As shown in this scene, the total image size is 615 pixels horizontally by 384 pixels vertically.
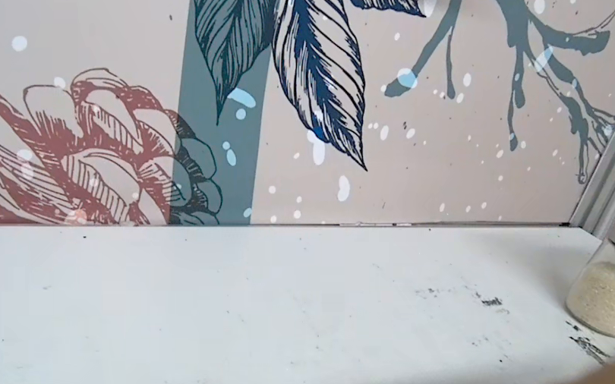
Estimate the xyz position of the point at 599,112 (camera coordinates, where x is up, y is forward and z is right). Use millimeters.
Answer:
(100, 750, 410)

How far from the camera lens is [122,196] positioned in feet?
1.56

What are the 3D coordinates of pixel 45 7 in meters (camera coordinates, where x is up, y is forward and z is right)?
(0.129, 0.401, -0.201)

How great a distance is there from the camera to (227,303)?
1.228 ft

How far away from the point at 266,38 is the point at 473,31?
25.1 cm

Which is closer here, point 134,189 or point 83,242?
point 83,242

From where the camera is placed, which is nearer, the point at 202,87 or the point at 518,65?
the point at 202,87

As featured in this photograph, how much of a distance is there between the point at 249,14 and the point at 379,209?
268 millimetres

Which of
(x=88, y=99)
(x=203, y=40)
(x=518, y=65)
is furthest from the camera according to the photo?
(x=518, y=65)

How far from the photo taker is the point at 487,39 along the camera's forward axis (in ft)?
2.02

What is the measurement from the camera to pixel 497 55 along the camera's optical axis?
0.63 meters

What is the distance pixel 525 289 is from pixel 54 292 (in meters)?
0.44

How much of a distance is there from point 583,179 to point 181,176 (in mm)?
618

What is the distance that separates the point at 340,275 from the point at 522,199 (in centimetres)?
41.4

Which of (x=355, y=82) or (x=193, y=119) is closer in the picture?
(x=193, y=119)

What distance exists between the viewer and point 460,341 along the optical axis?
410mm

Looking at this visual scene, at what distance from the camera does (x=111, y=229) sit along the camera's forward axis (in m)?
0.43

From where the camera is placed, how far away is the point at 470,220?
2.359ft

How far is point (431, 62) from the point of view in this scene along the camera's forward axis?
59.5 cm

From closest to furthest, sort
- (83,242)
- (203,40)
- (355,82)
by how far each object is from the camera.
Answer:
1. (83,242)
2. (203,40)
3. (355,82)

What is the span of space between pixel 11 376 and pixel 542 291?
0.49m

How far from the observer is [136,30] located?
438 mm

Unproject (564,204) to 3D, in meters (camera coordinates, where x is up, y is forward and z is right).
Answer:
(-0.022, 0.801, 0.392)
